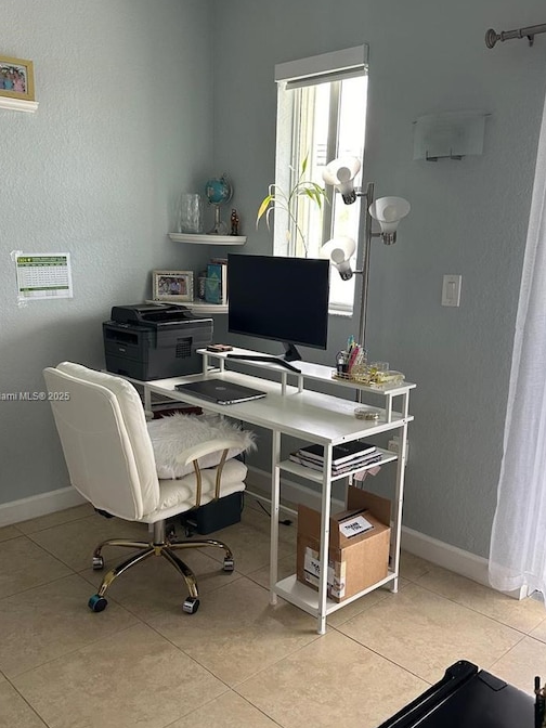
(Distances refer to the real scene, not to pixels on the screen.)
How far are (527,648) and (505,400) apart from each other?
2.98ft

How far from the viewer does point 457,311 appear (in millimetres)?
2711

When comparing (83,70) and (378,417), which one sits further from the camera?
(83,70)

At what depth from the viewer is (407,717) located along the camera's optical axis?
1.29m

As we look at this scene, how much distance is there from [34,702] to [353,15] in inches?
115

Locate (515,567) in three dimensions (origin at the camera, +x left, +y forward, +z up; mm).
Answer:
(-935, 2541, -785)

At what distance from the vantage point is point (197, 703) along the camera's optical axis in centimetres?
198

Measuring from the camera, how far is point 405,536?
3.00 meters

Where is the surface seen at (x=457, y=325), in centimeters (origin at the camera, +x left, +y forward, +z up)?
(-75, 272, 15)

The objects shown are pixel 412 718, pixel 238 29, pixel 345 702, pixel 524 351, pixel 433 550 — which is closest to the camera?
pixel 412 718

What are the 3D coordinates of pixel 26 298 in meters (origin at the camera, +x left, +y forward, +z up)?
(1.14, 3.13, 0.30)

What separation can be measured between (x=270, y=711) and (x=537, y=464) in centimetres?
128

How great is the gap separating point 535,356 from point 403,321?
65 centimetres

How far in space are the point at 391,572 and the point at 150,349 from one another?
143 cm

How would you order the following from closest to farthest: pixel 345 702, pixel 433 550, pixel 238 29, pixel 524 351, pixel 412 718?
pixel 412 718 < pixel 345 702 < pixel 524 351 < pixel 433 550 < pixel 238 29

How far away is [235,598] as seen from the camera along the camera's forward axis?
258 centimetres

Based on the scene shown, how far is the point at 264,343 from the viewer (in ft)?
11.7

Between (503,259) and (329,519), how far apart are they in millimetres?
1179

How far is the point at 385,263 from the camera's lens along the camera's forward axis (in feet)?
9.63

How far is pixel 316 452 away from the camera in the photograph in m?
2.52

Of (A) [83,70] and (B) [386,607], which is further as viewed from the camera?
(A) [83,70]

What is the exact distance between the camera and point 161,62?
3449 millimetres

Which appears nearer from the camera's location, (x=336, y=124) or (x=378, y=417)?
(x=378, y=417)
